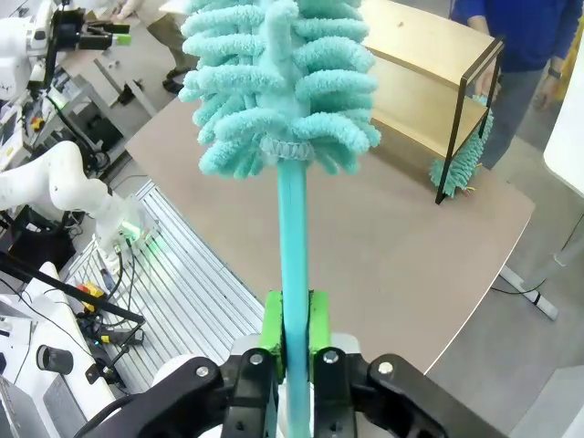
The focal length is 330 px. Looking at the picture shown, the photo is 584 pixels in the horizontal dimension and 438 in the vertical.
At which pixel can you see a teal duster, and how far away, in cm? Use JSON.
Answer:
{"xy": [275, 82], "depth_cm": 9.3}

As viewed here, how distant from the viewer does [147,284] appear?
980 millimetres

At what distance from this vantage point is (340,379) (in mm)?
89

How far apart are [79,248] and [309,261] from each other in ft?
7.268

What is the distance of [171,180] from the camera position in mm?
956

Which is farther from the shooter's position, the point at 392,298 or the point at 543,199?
the point at 543,199

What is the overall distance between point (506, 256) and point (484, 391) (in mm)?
984

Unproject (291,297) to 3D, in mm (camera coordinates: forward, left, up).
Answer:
(117, 0, -26)

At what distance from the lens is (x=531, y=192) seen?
1.554m

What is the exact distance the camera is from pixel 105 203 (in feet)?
3.037

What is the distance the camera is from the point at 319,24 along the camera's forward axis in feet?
0.303

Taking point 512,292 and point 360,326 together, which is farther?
point 512,292

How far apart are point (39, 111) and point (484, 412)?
3327mm

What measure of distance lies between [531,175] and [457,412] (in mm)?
2091

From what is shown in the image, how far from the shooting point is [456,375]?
1.264 metres

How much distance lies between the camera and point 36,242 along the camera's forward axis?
71.30 inches

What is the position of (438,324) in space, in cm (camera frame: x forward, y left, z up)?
(59.9, -29.4, -20.0)

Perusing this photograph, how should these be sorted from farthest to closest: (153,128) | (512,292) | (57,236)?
(57,236) > (512,292) > (153,128)
